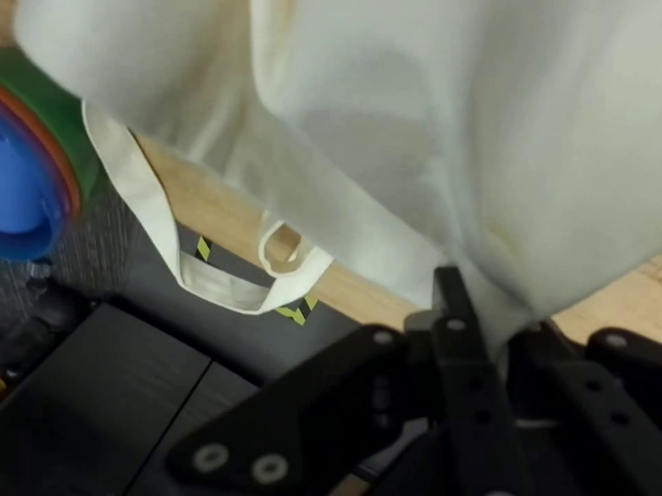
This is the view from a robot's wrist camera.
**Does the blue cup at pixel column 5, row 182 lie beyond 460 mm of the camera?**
no

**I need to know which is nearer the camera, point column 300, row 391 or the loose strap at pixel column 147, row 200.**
point column 300, row 391

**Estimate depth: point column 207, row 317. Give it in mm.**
2269 mm

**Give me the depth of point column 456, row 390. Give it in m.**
0.092 m

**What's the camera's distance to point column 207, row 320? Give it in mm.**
2283 mm

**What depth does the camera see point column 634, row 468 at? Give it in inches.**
2.7 in

